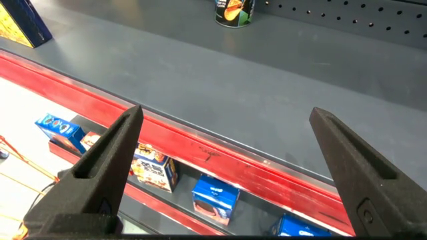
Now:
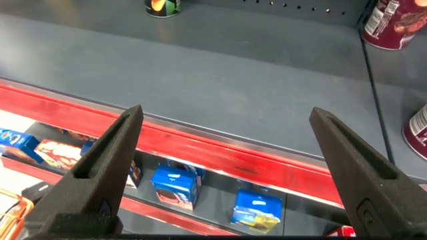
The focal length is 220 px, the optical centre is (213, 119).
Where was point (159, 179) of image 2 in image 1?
[200, 190]
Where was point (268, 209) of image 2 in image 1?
out of view
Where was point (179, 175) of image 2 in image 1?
[222, 190]
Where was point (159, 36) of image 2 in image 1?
[226, 47]
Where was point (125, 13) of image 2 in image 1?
[190, 19]
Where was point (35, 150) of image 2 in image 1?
[81, 141]
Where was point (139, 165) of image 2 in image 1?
[177, 171]
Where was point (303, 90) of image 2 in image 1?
[386, 126]
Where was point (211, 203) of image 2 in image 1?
[248, 221]
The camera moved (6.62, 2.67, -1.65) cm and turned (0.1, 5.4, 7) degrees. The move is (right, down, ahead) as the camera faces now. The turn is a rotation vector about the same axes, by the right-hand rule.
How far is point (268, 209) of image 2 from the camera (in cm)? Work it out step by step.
Match in image 1: out of view, so can't triangulate
Depth ≈ 41.8 cm
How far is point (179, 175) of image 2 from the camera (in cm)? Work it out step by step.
Match in image 1: (222, 190)
Lens distortion: small
Corrected for the turn = (222, 190) rotated by (-0.1, -5.4, -7) degrees = (210, 190)
Disparity in x = 210 − 179 = 31 px
Pixels from centre = 210 − 213 = -3 px
Depth = (focal length × move right − pixels from centre × move ahead) / disparity = (220 × 6.62 − (-3) × (-1.65)) / 31 = (1456.4 − 4.95) / 31 = 1451.45 / 31 = 46.8 cm
